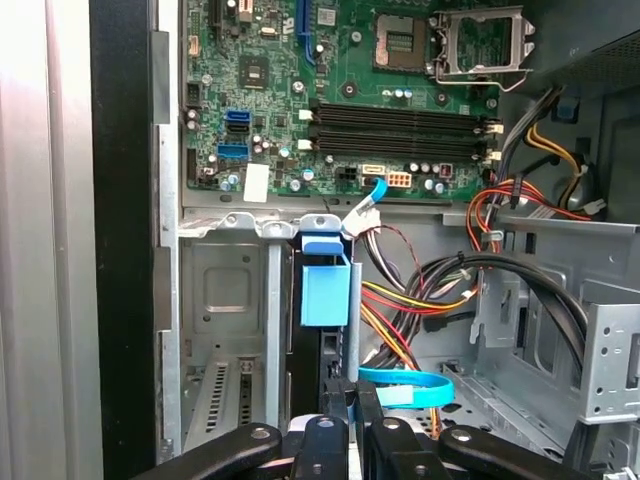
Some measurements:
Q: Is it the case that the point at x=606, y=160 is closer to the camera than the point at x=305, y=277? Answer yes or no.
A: no
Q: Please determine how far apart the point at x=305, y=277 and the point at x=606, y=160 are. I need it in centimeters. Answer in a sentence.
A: The 3D distance between the point at x=305, y=277 and the point at x=606, y=160 comes to 32.1 cm.
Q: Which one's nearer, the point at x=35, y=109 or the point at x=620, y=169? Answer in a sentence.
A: Comparing the point at x=35, y=109 with the point at x=620, y=169, the nearer to the camera is the point at x=35, y=109.
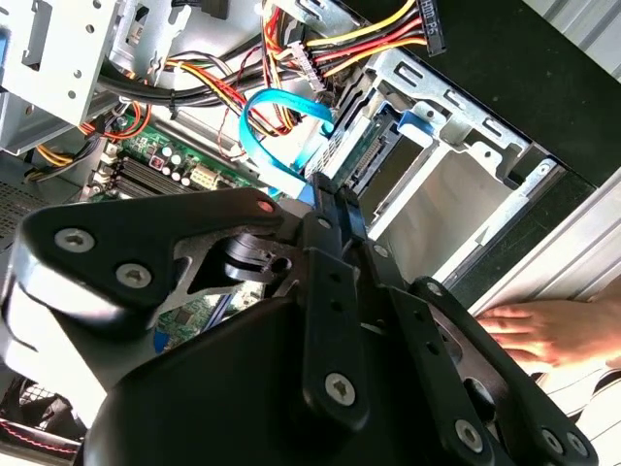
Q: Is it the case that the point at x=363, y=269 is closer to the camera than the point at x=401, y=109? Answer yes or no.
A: yes
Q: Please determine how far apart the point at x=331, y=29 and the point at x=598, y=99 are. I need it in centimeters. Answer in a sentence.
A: The 3D distance between the point at x=331, y=29 and the point at x=598, y=99 comes to 11.1 cm.
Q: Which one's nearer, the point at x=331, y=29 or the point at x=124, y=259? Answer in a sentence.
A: Comparing the point at x=331, y=29 with the point at x=124, y=259, the nearer to the camera is the point at x=124, y=259.
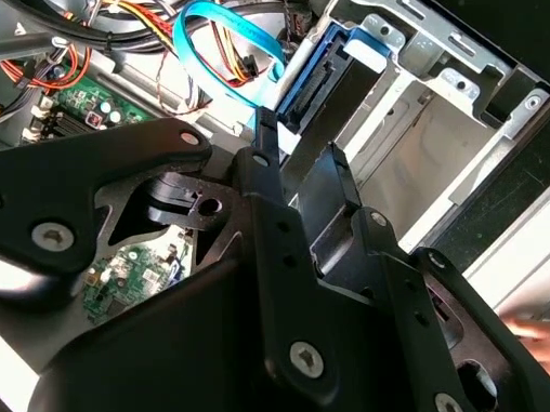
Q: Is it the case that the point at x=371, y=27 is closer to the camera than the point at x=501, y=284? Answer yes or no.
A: yes
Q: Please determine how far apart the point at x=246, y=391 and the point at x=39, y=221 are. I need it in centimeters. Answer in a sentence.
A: The 3D distance between the point at x=246, y=391 and the point at x=39, y=221 comes to 4.3 cm.
